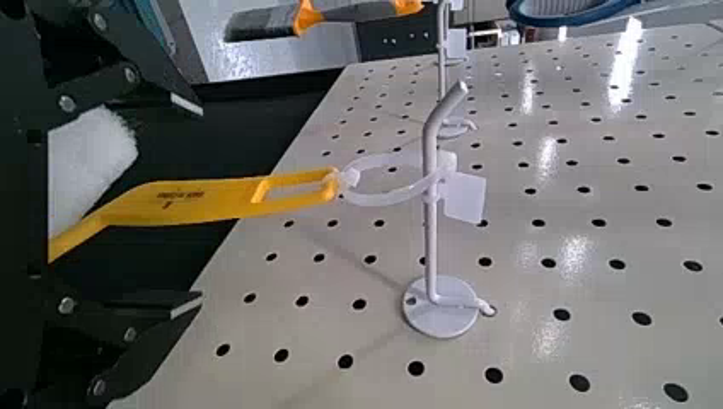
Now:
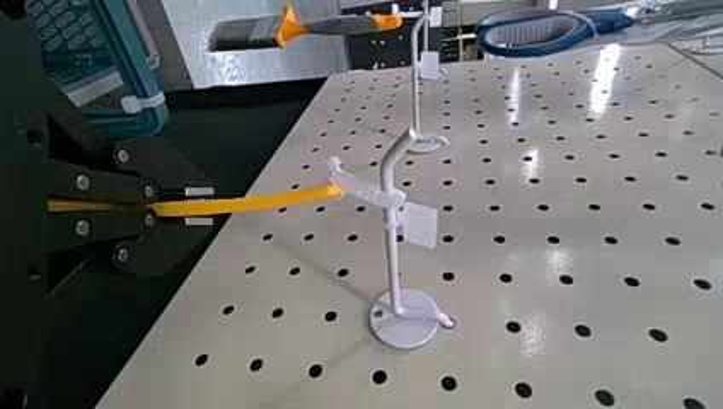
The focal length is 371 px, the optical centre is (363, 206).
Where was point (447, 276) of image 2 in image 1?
[484, 262]
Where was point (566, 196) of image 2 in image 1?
[609, 178]
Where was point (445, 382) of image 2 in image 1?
[490, 374]
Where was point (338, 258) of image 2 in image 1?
[365, 244]
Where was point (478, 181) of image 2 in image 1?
[510, 164]
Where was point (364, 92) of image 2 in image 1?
[383, 80]
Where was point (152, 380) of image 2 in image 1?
[172, 371]
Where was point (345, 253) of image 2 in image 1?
[372, 238]
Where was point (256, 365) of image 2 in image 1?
[281, 356]
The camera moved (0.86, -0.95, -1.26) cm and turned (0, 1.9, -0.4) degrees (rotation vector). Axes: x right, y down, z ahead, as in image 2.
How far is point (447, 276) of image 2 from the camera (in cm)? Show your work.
Same point in image 1: (484, 262)
Lens distortion: small
Without the rotation = (484, 262) rotated by (0, -1.9, 0.4) degrees = (470, 262)
Parallax in x = 470 - 447 = 23 px
Pixels from centre = 470 - 363 = 107 px
Depth = (focal length * move right - pixels from centre * move ahead) / parallax = (371 * 0.86 - 107 * (-1.26)) / 23 = (319.06 - (-134.82)) / 23 = 453.88 / 23 = 19.7 cm
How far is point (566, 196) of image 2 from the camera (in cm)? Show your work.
Same point in image 1: (609, 178)
Lens distortion: small
Without the rotation = (609, 178) rotated by (0, -1.9, 0.4) degrees = (592, 180)
Parallax in x = 592 - 566 = 26 px
Pixels from centre = 592 - 363 = 229 px
Depth = (focal length * move right - pixels from centre * move ahead) / parallax = (371 * 0.86 - 229 * (-1.26)) / 26 = (319.06 - (-288.54)) / 26 = 607.6 / 26 = 23.4 cm
